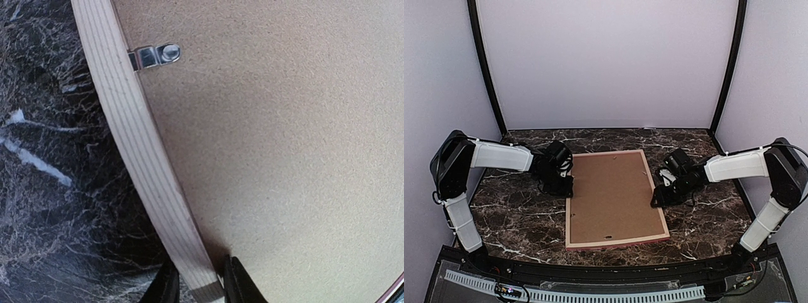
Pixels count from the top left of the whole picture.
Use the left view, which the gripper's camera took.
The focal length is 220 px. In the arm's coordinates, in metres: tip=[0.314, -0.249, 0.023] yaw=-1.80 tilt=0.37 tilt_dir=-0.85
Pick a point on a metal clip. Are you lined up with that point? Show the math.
Metal clip: at (154, 55)
Where the gripper would land: (201, 267)
Gap right in the picture ≈ -0.018 m
Gap up in the picture ≈ 0.093 m
Picture right, in the arm's axes = (cos(yaw), sin(yaw)) = (cos(-1.80), sin(-1.80)) = (-0.227, -0.974)
Picture up, in the arm's axes = (-sin(yaw), cos(yaw)) = (0.974, -0.227)
Move = gap right × picture right + gap up × picture up = -0.018 × (-0.227, -0.974) + 0.093 × (0.974, -0.227) = (0.095, -0.004) m
Target = tip + move = (0.314, -0.249) + (0.095, -0.004) = (0.409, -0.253) m
Length of the move = √(0.095² + (-0.004)²) = 0.095 m
Lined up (within 0.02 m)? 0.095 ≥ 0.02, so no
